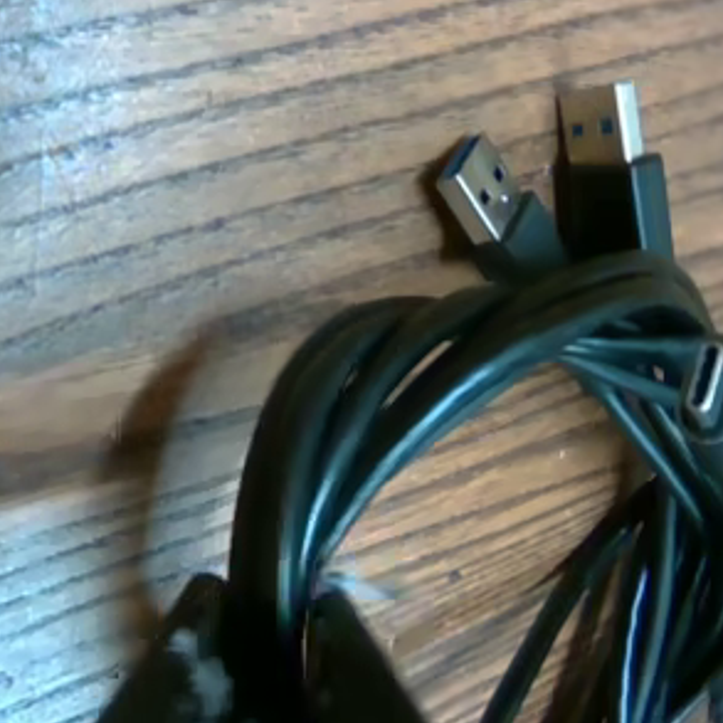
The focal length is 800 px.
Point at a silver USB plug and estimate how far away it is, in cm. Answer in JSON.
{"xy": [603, 134], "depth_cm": 13.2}
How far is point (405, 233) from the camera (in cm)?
12.6
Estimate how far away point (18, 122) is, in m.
0.094
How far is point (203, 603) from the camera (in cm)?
8.4
